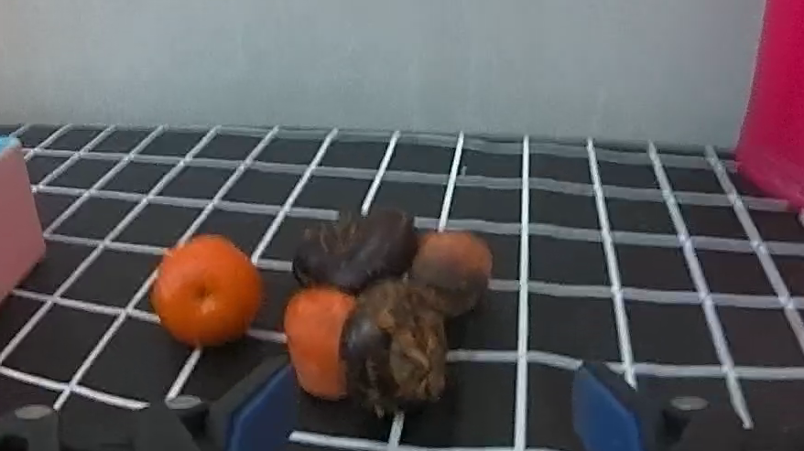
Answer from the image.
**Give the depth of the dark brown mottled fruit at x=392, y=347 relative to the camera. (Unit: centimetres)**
19.3 cm

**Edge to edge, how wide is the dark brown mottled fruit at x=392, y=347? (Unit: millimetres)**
31 mm

